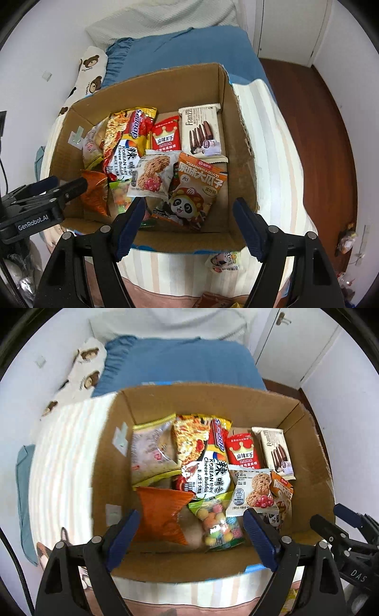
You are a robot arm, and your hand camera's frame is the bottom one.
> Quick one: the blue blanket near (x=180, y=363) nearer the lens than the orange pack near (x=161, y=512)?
Nope
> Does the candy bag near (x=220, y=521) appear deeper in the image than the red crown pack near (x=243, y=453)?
Nope
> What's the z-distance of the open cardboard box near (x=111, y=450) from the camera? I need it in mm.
180
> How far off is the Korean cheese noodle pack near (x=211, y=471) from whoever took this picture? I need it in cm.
22.4
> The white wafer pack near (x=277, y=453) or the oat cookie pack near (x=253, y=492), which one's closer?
oat cookie pack
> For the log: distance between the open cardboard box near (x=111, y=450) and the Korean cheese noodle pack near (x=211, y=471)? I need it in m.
0.151
